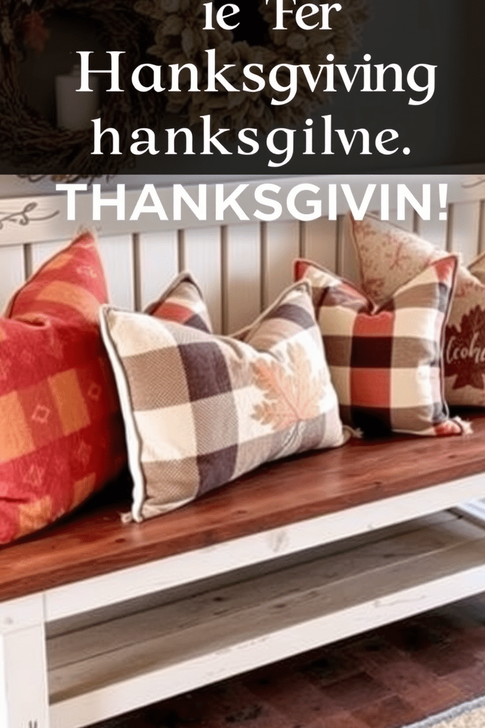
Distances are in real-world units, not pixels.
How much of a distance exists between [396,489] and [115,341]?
0.60 m

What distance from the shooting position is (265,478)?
216 cm

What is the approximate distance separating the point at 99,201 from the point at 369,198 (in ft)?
2.20

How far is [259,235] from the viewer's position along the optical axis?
253 cm

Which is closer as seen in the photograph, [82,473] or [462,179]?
[82,473]

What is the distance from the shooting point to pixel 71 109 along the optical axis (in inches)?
86.7

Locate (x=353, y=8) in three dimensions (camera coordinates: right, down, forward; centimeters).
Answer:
(23, -73, 238)

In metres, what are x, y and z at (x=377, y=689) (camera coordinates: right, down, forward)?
(0.28, 0.67, 2.39)

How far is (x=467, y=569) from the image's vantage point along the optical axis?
7.92 ft

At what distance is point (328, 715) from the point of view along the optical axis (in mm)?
2291

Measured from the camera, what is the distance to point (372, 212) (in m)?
2.67

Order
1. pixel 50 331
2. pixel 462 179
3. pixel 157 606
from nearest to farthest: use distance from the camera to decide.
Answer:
1. pixel 50 331
2. pixel 157 606
3. pixel 462 179

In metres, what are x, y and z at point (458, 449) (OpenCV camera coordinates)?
(0.43, 0.17, 2.30)

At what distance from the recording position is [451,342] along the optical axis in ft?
8.15

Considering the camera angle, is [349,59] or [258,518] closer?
[258,518]

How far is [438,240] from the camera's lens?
9.25 feet

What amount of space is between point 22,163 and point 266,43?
55cm

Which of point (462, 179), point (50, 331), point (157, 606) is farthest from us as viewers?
point (462, 179)

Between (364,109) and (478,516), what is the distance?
0.97 metres

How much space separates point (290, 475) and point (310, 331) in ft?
0.93

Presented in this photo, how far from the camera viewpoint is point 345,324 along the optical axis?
2368mm

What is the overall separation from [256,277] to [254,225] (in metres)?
0.12

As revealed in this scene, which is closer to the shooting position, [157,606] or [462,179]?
[157,606]
